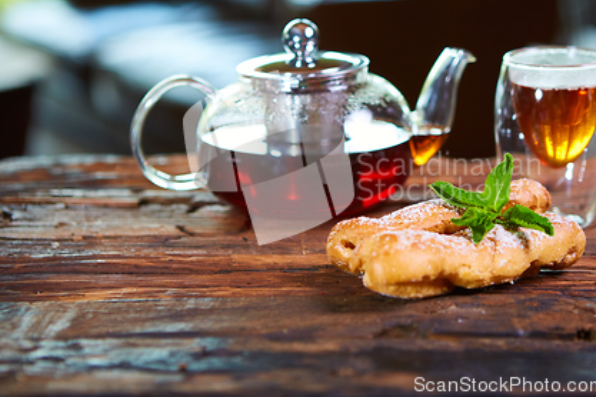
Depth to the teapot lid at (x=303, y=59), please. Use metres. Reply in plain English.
The teapot lid at (x=303, y=59) lies at roughly 0.616 metres from the camera.
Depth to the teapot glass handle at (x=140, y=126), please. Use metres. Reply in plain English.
The teapot glass handle at (x=140, y=126) lies at roughly 0.628 metres from the camera.
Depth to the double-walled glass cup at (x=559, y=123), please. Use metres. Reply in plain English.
The double-walled glass cup at (x=559, y=123) lies at roughly 0.612 metres from the camera.
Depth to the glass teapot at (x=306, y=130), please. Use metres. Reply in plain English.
The glass teapot at (x=306, y=130) lies at roughly 0.608 metres from the camera.
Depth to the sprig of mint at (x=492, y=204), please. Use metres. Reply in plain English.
The sprig of mint at (x=492, y=204) lies at roughly 0.542 metres from the camera.
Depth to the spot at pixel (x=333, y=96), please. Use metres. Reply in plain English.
The spot at pixel (x=333, y=96) lies at roughly 0.618 metres from the camera.
